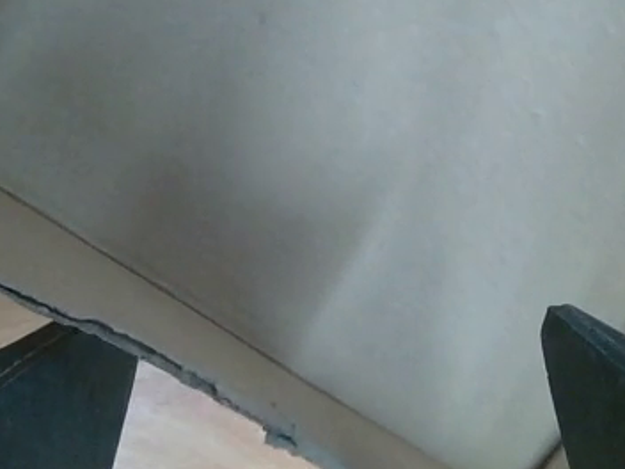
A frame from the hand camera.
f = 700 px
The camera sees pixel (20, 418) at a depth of 9.8 centimeters.
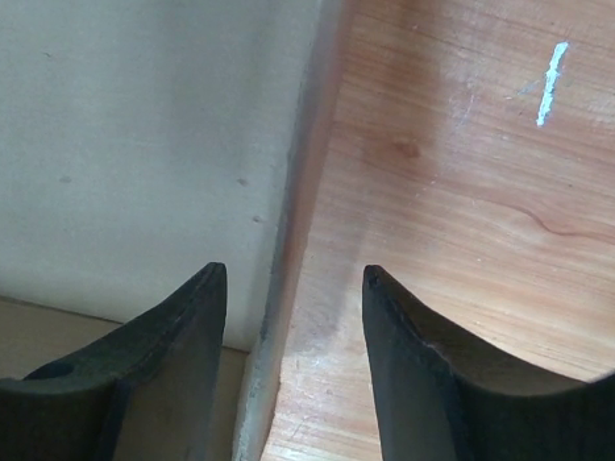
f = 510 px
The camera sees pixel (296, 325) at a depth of 21.6 centimeters.
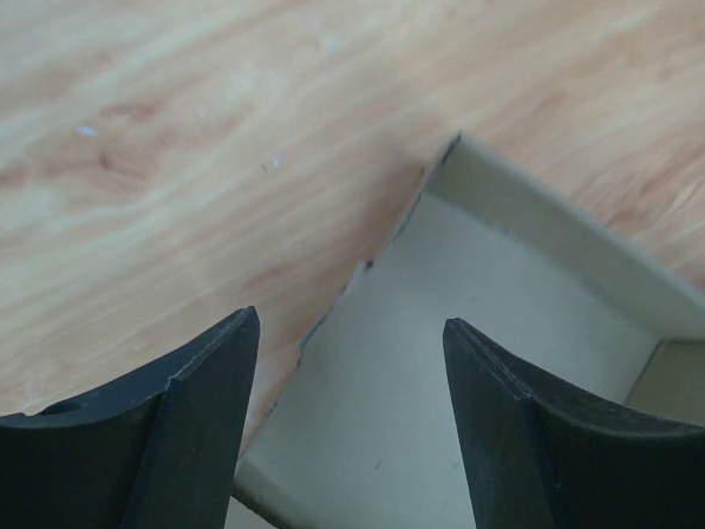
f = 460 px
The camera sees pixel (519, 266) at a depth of 28.4 centimeters.
